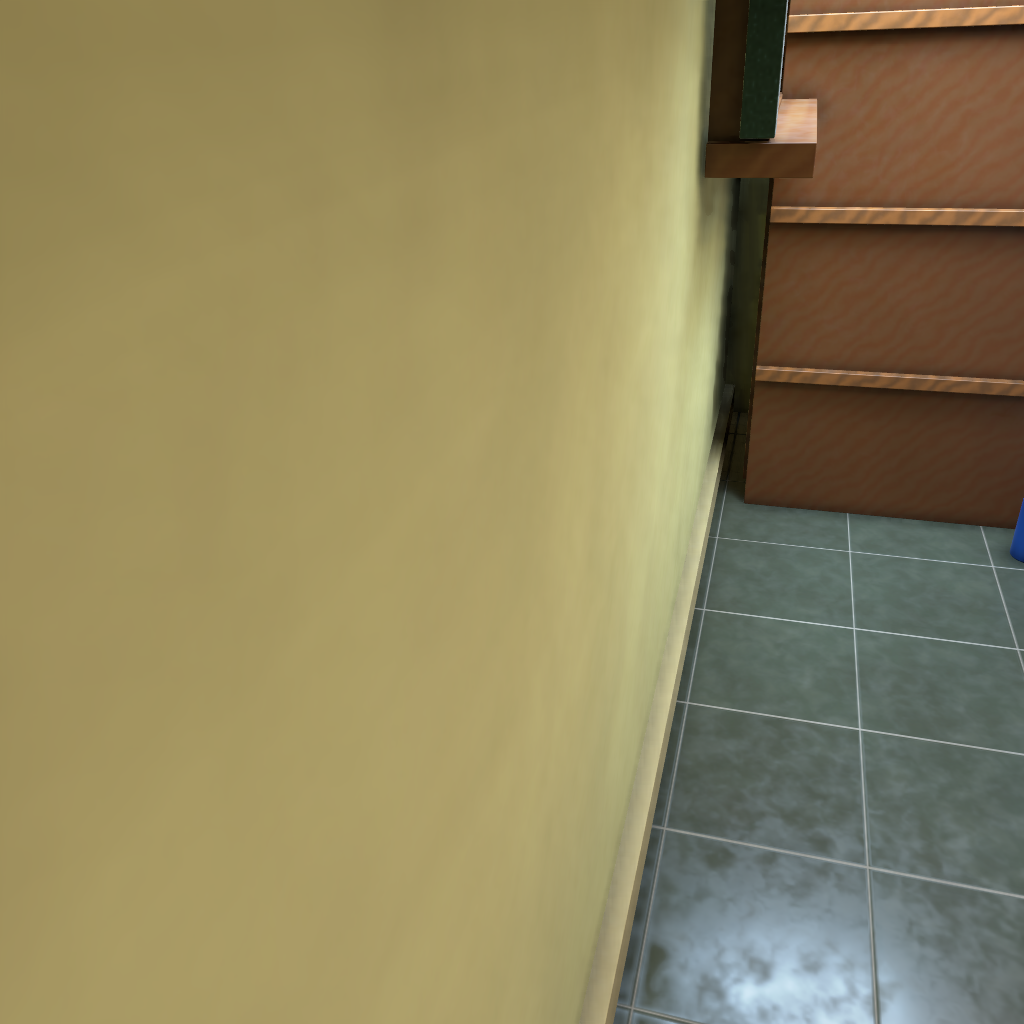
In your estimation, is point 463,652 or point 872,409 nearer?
point 463,652

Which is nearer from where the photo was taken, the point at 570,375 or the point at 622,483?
the point at 570,375

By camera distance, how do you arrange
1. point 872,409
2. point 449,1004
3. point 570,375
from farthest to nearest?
point 872,409 > point 570,375 > point 449,1004

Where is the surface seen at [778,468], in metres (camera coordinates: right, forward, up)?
(0.656, 2.235, 0.107)

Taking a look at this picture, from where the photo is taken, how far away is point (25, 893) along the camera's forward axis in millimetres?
199

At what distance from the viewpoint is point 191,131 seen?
0.747 feet

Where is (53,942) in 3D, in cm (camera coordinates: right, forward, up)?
(-10.6, 20.9, -9.9)

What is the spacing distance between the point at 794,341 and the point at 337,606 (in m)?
1.926

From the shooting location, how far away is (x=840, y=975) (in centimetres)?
120.2

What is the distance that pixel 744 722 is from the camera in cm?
162.3

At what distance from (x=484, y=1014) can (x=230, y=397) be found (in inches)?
20.60

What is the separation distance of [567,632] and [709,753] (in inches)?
35.67

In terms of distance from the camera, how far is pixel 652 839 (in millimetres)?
1409

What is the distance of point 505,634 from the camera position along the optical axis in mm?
570

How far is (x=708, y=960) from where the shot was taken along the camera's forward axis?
4.033 ft

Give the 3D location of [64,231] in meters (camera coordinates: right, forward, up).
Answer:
(-0.094, 0.191, 0.059)

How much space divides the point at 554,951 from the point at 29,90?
0.854 m

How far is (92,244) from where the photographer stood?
0.199m

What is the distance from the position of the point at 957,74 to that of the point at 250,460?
1927 mm

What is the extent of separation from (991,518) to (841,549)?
380 mm

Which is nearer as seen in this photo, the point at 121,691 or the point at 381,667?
the point at 121,691

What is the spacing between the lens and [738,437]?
2.648 meters

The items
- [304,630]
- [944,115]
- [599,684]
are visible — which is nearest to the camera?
[304,630]
